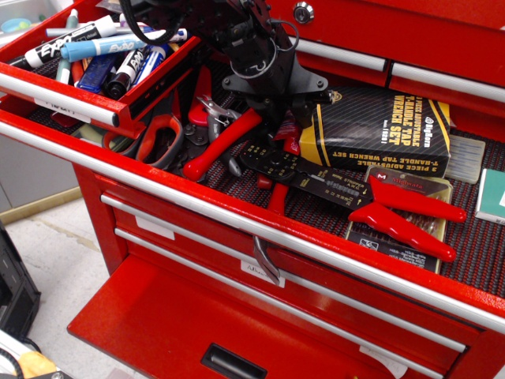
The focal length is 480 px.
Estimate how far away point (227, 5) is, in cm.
29.8
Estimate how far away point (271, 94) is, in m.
0.43
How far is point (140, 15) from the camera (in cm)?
27.5
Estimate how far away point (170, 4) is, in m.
0.25
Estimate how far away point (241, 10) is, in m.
0.32
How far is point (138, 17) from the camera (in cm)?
27.6
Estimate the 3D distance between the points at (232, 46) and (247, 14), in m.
0.04
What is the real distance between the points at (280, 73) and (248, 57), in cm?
4.3
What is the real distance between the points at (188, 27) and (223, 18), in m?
0.02
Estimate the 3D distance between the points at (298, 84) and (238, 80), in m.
0.06
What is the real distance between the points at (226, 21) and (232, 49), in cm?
6.3
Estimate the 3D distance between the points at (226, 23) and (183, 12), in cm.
5.1
